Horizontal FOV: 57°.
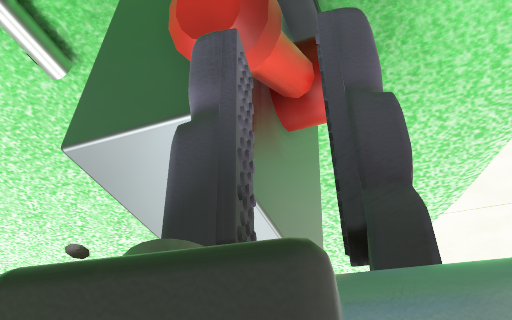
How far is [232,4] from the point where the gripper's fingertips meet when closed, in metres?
0.02

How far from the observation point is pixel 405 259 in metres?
0.07

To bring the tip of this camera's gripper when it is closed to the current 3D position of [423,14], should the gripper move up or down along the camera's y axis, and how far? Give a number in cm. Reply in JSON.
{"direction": "up", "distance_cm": 6.1}

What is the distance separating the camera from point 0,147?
403 mm

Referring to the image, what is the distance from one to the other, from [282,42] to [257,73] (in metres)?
0.01

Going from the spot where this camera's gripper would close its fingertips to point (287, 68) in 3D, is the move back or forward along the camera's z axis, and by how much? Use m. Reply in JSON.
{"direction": "forward", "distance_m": 0.060}

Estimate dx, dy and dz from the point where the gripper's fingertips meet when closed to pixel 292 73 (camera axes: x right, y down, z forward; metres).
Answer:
(0.016, -0.007, 0.067)

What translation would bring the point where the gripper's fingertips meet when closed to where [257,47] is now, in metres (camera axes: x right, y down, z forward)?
(0.002, -0.005, 0.017)

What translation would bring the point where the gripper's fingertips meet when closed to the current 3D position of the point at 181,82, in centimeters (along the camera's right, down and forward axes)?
(-2.1, 0.2, 3.2)

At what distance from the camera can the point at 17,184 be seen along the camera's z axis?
0.45 meters

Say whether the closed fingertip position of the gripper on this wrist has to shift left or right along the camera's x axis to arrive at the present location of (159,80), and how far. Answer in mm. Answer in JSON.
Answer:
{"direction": "left", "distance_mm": 29}

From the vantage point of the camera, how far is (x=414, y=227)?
2.84 inches

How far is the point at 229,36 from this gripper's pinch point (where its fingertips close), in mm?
9

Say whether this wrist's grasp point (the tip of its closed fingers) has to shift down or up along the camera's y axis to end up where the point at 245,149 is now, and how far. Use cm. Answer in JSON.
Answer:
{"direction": "down", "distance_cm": 2.4}

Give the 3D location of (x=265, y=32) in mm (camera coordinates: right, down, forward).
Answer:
(3, -36, 133)

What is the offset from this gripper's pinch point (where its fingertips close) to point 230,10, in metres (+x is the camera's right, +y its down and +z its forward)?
(-0.005, -0.014, 0.012)

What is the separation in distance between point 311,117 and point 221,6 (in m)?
0.10

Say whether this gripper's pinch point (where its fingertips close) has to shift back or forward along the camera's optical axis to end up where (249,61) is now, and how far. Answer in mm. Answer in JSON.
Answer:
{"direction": "forward", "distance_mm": 22}

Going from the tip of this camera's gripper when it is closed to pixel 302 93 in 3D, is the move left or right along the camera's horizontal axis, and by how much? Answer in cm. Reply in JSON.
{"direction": "right", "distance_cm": 2.3}
